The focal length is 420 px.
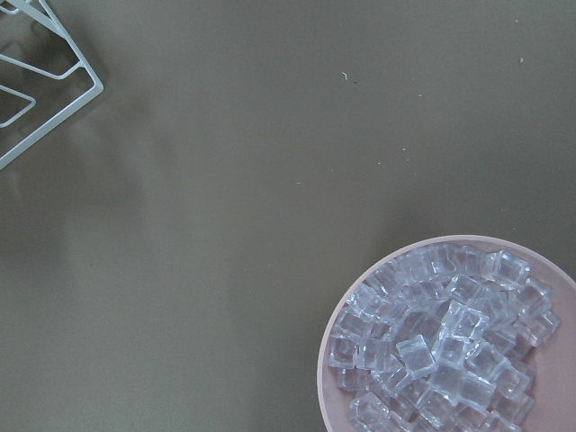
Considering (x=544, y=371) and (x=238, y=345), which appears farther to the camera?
(x=238, y=345)

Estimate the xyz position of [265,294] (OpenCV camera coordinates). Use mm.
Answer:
(-22, 71, 388)

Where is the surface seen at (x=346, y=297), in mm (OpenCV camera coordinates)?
(40, 54, 288)

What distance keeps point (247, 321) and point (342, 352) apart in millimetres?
110

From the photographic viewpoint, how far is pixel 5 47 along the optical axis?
0.397 meters

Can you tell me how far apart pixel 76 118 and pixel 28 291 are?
17.3cm

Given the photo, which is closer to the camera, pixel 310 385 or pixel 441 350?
pixel 441 350

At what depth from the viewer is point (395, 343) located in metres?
0.325

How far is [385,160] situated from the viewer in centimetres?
37.8

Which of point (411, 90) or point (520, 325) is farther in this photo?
point (411, 90)

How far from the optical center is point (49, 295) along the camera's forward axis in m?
0.402

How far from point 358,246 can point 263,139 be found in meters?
0.131

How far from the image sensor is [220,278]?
0.391 meters

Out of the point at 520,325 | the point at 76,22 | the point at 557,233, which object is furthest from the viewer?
the point at 76,22

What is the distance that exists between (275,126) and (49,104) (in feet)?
0.705

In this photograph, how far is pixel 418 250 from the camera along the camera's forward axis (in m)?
0.292

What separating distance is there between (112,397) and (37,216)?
0.616ft

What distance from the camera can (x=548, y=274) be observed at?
11.33 inches

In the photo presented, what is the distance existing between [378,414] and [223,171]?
0.802ft

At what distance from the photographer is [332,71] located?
1.244 feet

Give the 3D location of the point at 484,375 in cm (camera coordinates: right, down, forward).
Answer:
(14.9, 11.9, 31.7)

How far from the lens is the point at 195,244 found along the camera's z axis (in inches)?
15.41

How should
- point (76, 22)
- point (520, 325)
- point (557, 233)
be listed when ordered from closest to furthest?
point (520, 325) → point (557, 233) → point (76, 22)
